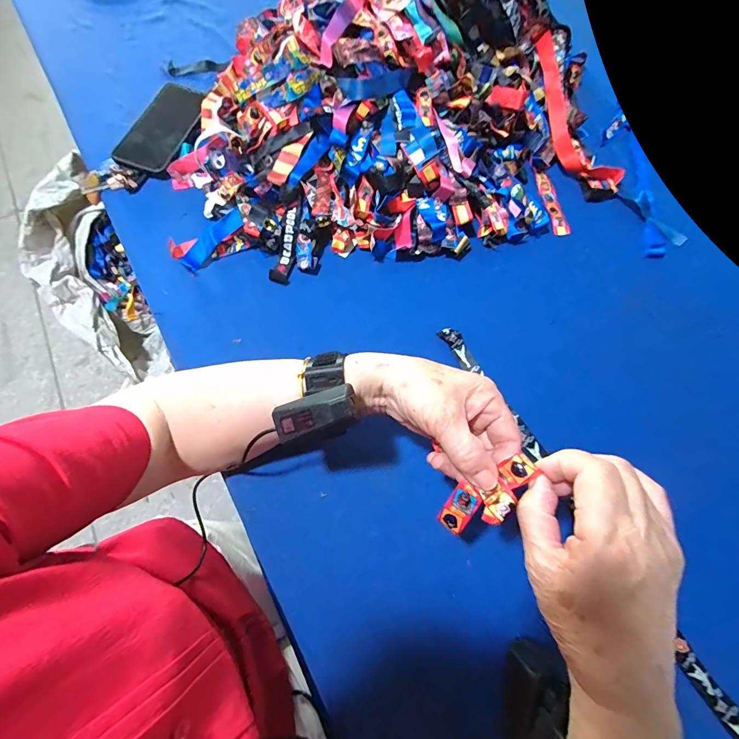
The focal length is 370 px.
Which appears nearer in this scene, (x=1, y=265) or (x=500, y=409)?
(x=500, y=409)

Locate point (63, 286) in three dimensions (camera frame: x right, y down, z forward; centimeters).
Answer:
(-79.8, -21.8, 96.3)

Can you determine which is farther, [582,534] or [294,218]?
[294,218]

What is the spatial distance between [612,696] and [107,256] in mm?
1191

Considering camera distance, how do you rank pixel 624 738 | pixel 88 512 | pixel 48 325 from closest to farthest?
pixel 624 738, pixel 88 512, pixel 48 325

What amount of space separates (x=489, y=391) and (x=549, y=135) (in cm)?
45.4

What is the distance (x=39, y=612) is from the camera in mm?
190

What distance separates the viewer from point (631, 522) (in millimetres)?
210

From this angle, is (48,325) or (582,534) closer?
(582,534)

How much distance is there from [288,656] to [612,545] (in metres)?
0.387

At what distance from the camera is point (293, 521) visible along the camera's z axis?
359 mm

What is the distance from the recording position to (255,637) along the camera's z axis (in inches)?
14.72

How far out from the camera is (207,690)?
23.5 cm

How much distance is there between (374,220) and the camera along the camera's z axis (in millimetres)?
459

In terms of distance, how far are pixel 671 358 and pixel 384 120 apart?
456mm

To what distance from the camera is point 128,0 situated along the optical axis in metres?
0.671

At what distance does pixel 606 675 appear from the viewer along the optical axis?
0.667 feet

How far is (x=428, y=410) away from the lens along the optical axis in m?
0.277

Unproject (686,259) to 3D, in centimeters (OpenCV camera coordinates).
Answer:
(41.4, -14.4, 48.3)

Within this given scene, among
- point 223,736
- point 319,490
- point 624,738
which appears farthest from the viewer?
point 319,490

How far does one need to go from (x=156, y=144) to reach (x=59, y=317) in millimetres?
714

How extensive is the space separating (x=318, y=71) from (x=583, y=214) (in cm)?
38.9

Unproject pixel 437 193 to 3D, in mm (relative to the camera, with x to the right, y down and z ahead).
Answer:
(83, -215, 451)
